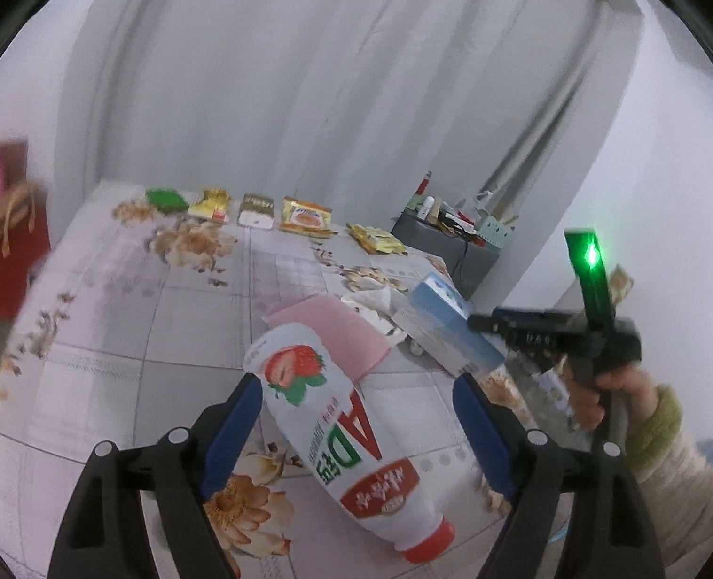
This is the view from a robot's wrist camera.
The camera sees the flowered table seen at (119, 318) at a depth of 195 mm.
The distance between the camera and the spot at pixel (513, 243) comes out to 1347 mm.
Of the two, the spot at pixel (354, 272) and the spot at pixel (437, 392), the farther is the spot at pixel (354, 272).
The distance from the camera to the spot at pixel (416, 505) is 132 mm.
